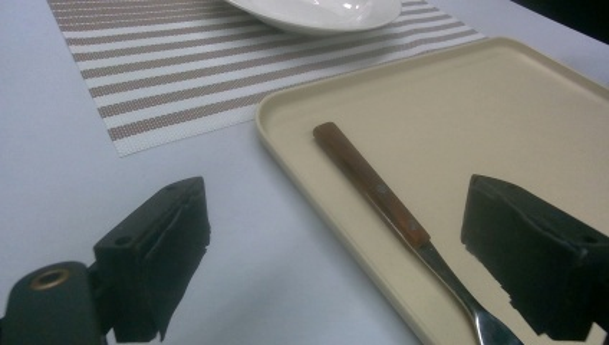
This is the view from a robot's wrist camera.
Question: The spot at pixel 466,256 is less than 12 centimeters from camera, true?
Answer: no

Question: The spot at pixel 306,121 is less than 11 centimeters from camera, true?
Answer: no

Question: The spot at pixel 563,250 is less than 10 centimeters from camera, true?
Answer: yes

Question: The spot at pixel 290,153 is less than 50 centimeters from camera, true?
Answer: yes

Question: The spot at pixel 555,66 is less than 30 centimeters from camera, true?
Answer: no

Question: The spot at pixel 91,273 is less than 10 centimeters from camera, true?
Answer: yes

